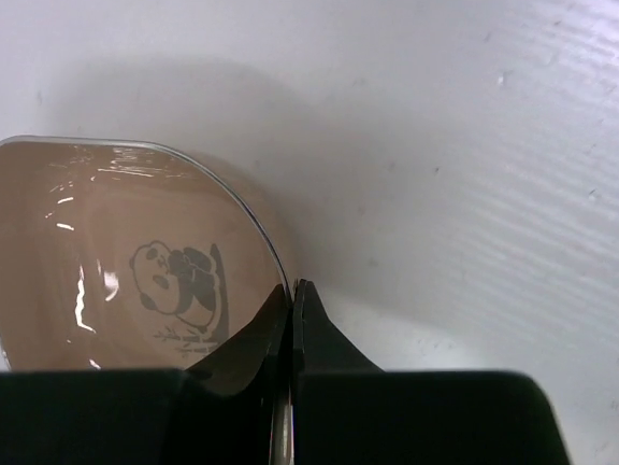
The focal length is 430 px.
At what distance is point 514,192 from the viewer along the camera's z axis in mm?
134

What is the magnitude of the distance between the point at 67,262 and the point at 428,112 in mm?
168

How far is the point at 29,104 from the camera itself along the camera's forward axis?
0.195 metres

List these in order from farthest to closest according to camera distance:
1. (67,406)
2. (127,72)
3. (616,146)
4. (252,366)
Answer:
(127,72) → (616,146) → (252,366) → (67,406)

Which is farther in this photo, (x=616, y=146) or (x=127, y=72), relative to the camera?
(x=127, y=72)

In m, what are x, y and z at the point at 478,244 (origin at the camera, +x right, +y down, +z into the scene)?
(0.057, 0.004, 0.142)

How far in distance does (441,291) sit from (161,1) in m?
0.149

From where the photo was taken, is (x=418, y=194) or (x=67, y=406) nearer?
(x=67, y=406)

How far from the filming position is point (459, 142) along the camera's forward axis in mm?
136

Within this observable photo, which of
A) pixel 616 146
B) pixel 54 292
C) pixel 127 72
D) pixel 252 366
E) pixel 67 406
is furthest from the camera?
pixel 54 292

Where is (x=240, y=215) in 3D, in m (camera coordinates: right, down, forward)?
(-0.027, -0.006, 0.166)

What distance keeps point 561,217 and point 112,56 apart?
0.583 ft

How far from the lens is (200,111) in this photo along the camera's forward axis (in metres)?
0.165

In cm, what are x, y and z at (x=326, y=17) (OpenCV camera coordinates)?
(0.6, -7.1, 14.0)

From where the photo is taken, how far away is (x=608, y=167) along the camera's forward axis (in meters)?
0.124

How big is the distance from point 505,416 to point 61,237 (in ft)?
0.670

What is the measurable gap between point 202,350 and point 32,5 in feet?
0.540

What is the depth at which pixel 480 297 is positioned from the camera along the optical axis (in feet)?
0.479

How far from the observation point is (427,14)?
0.130 meters

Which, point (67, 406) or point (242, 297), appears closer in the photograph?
point (67, 406)

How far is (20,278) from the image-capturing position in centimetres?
18.5

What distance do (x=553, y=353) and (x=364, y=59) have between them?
0.385ft

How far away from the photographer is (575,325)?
0.138 meters
